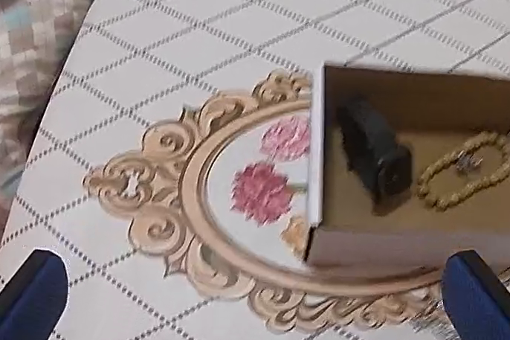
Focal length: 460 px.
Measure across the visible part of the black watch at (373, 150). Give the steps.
Actual size ≈ 7.5 cm
Edges: (343, 103), (402, 194)
Size in the image = √((402 - 343)² + (194 - 103)²) = 108 px
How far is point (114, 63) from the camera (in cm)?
40.3
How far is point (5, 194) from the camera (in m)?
0.358
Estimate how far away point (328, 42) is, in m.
0.409
